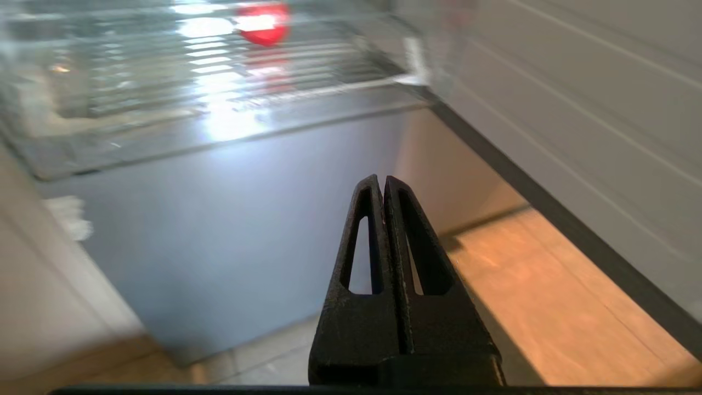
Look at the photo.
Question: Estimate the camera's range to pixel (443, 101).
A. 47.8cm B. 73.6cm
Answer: A

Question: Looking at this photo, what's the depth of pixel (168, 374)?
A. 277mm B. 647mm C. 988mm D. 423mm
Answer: C

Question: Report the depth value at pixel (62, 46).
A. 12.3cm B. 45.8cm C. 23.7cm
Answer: B

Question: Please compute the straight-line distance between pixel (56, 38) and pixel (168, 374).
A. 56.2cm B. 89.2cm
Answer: B

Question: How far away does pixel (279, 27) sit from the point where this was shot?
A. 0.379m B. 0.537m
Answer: B

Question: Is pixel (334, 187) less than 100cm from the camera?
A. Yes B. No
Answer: A

